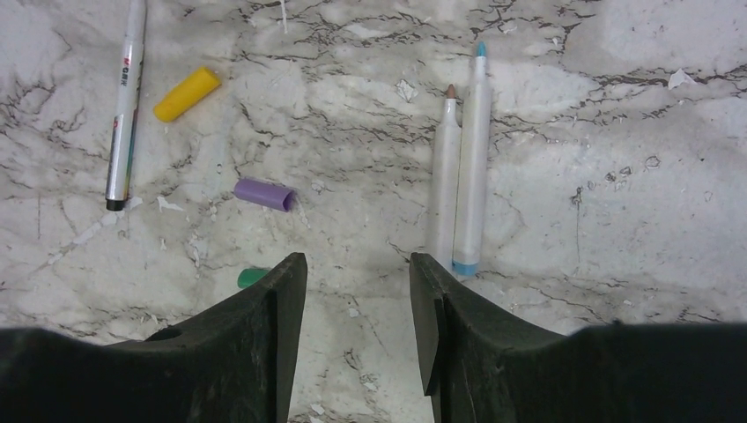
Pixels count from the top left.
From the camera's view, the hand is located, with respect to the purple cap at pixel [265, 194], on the right.
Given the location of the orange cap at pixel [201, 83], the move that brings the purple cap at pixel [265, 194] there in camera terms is 35 mm left, 60 mm up and 0 mm back.
